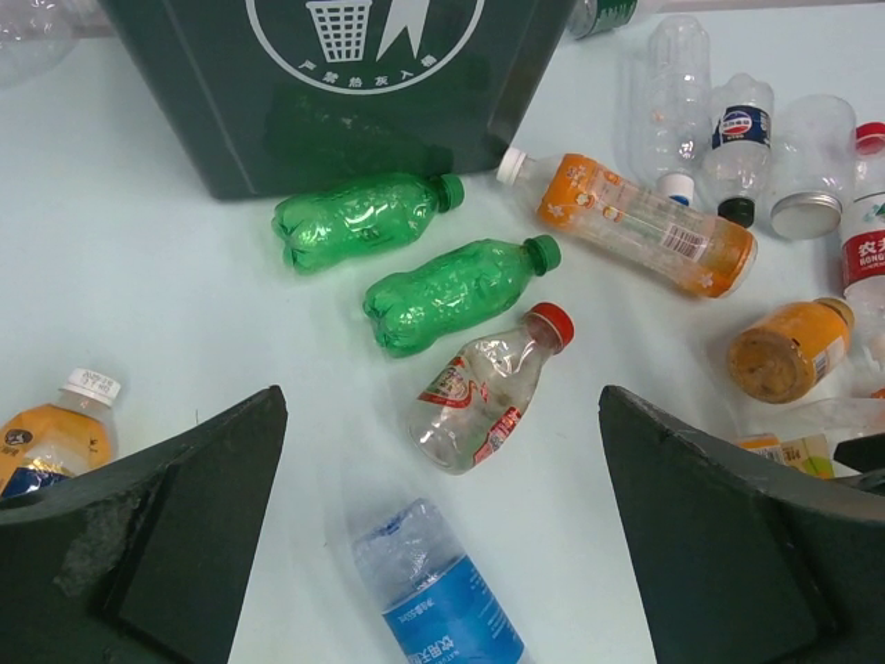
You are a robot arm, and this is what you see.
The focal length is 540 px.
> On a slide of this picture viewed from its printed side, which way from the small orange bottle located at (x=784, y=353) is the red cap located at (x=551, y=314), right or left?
Left.
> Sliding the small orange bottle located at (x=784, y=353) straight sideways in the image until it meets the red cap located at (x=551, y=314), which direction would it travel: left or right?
Left.
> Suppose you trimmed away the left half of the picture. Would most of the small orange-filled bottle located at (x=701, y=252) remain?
Yes.
